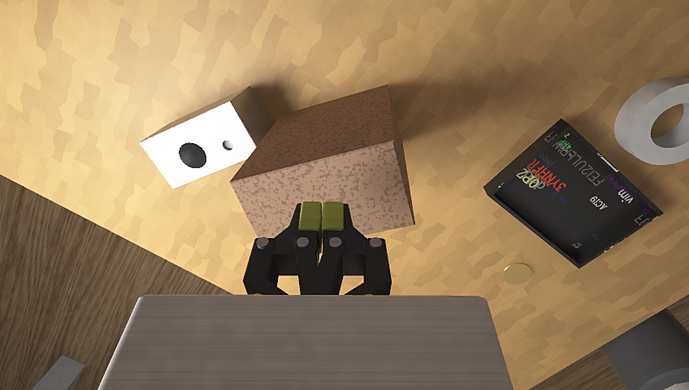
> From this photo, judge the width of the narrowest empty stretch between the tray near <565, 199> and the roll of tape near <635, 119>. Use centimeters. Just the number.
1.4
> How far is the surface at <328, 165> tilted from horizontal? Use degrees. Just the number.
0
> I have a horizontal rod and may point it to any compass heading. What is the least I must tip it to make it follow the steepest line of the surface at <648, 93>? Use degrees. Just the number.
90
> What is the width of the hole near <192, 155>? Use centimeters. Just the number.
2.1
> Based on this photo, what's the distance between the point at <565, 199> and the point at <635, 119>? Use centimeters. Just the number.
7.7
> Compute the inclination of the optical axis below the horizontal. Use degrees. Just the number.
60
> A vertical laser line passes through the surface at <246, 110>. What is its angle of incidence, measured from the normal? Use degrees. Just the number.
90
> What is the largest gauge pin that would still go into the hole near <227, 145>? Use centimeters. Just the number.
0.8
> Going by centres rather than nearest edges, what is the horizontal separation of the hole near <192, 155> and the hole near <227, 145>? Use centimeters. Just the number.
2.9
